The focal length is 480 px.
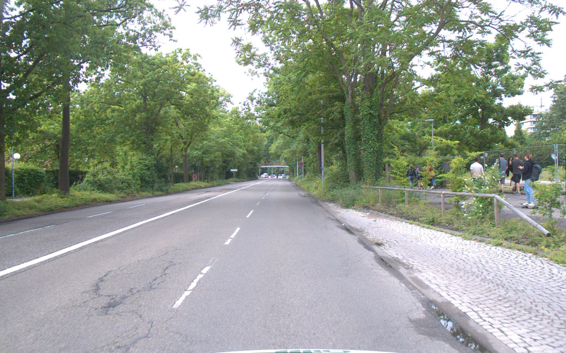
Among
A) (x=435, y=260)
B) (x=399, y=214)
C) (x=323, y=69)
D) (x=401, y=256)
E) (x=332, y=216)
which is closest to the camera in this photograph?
(x=435, y=260)

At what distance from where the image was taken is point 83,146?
41274 millimetres

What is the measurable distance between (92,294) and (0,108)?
16.4 m

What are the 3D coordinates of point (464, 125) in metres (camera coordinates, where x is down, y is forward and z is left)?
(-3.02, 31.26, -11.64)

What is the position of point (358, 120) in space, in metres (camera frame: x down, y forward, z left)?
(-2.66, 24.83, -3.67)

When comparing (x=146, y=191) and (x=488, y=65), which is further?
(x=146, y=191)

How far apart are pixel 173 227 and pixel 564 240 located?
9183 millimetres

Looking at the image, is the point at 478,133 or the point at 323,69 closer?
the point at 323,69

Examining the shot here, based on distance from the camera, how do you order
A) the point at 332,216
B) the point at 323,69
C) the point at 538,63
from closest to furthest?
the point at 332,216, the point at 538,63, the point at 323,69

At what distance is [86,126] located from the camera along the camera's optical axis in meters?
42.5

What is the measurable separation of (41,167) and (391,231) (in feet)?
120

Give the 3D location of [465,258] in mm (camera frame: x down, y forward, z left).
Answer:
(1335, 7854, -2928)

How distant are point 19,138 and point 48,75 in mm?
3090

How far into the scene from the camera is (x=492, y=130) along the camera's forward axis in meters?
32.0

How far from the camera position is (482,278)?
6474 mm

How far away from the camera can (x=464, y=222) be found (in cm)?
1214

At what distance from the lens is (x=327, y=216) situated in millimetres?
15943

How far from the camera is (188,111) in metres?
45.9

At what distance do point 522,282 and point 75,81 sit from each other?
21432 millimetres

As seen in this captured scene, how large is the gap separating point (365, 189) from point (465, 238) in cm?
967

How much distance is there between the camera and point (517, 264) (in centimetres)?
716

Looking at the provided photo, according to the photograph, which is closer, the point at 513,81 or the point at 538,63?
the point at 538,63

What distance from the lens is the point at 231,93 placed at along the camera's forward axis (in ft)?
181
